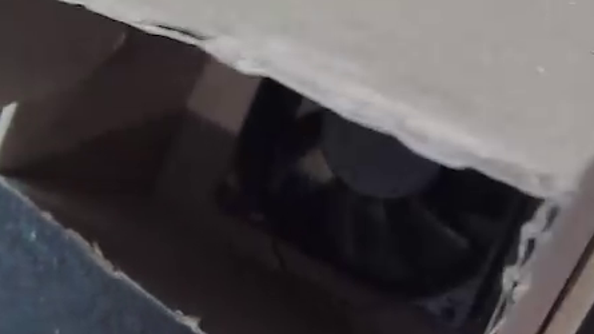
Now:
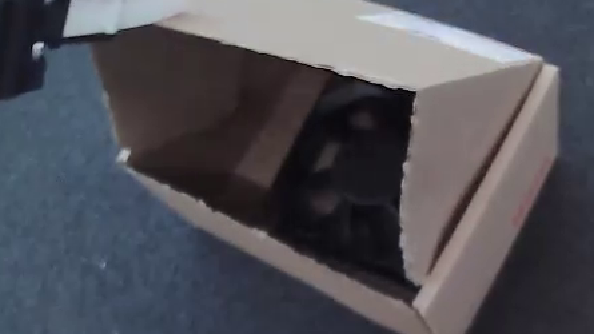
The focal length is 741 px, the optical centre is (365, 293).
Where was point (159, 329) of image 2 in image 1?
out of view
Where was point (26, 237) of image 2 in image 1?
out of view
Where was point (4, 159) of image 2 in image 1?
out of view
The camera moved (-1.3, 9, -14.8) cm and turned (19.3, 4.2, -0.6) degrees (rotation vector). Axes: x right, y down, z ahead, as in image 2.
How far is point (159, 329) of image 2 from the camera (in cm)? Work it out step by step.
In image 1: out of view, so can't triangulate
Depth by eye: about 41.0 cm
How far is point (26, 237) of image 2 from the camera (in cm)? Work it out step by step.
In image 1: out of view, so can't triangulate
Depth by eye: about 45.6 cm
